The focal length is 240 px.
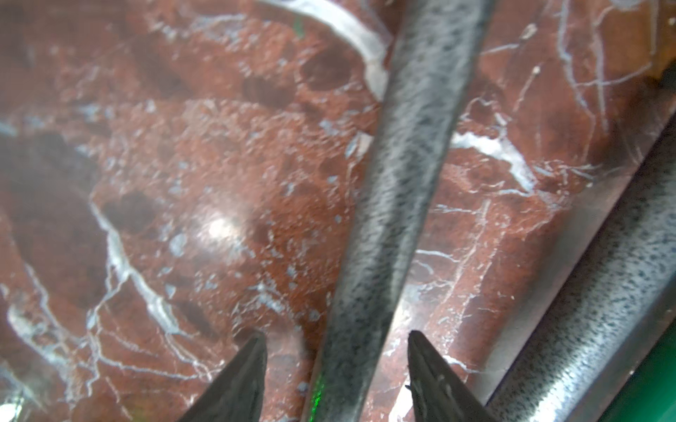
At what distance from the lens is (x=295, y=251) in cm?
9.4

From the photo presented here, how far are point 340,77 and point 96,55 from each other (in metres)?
0.075

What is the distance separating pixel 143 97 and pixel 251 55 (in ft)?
0.120

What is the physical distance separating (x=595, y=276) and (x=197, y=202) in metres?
0.154

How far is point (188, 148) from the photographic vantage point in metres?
0.081

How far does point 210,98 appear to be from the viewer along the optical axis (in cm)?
7.8

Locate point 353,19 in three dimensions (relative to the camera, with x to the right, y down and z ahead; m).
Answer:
(0.005, -0.058, 0.077)

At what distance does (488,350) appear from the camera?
0.398 ft

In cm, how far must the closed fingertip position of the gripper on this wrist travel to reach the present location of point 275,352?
3.0

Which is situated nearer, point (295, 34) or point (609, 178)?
point (295, 34)

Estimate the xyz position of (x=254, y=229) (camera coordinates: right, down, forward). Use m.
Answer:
(-0.031, 0.007, 0.090)

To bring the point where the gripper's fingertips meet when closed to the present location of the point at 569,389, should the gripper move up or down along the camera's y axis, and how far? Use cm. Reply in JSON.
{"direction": "down", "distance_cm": 1.9}

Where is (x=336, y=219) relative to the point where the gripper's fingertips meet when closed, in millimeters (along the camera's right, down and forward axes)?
(0, -47, -2)

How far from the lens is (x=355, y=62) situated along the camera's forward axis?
0.081 m

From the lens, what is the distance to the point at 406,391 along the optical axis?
12.1 centimetres

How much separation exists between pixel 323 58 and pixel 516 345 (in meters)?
0.156

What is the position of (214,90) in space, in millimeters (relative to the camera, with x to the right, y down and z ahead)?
(-40, -37, 77)

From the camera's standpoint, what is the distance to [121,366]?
98mm

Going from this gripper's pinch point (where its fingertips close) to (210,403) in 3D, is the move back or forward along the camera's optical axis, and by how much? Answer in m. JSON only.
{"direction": "back", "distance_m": 0.033}

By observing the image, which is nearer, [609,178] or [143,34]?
[143,34]

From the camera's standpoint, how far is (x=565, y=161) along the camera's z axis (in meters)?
0.100

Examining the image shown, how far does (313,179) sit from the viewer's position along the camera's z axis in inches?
3.49

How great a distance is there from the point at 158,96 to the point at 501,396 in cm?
18.0

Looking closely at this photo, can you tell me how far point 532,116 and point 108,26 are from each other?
14.7cm
